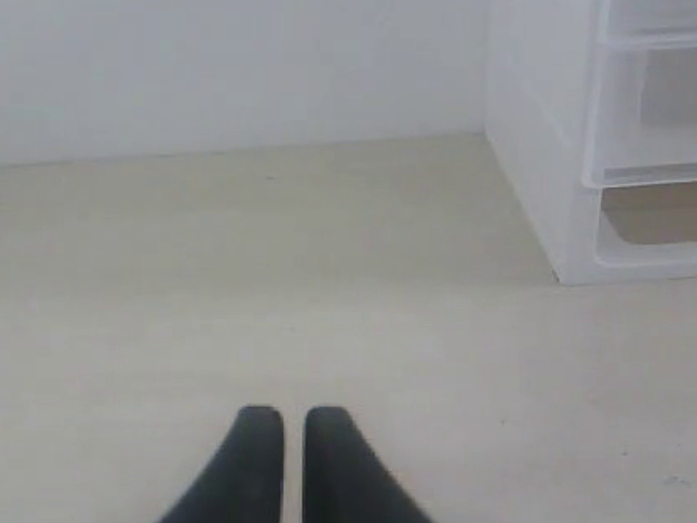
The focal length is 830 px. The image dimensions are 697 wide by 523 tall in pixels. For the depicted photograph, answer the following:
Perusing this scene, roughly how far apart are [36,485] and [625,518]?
0.255m

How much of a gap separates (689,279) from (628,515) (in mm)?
189

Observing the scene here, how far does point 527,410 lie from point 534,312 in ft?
0.271

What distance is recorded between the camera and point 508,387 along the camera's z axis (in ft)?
1.357

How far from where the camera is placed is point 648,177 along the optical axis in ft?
1.475

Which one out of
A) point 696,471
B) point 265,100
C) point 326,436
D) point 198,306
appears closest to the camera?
point 326,436

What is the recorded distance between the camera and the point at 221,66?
25.95 inches

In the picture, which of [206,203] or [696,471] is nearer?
[696,471]

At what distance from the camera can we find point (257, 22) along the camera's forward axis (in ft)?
2.106

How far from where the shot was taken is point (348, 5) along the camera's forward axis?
0.637m

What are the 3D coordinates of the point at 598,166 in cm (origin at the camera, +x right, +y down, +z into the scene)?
(13.0, -5.0, 44.3)

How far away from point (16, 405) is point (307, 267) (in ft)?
0.631

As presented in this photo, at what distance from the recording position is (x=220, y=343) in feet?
1.509

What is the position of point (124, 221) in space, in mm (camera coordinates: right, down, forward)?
(-163, -29, 595)

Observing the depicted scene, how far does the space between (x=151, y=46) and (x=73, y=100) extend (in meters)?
0.082

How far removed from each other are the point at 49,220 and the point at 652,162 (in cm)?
41.2

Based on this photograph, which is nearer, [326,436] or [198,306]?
[326,436]

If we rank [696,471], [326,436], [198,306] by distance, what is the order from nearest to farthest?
[326,436], [696,471], [198,306]

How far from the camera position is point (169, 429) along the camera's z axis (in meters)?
0.401

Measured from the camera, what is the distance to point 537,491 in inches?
13.97

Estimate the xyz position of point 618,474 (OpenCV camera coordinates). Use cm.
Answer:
(11.4, 9.1, 36.1)

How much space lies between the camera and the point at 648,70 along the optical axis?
426mm
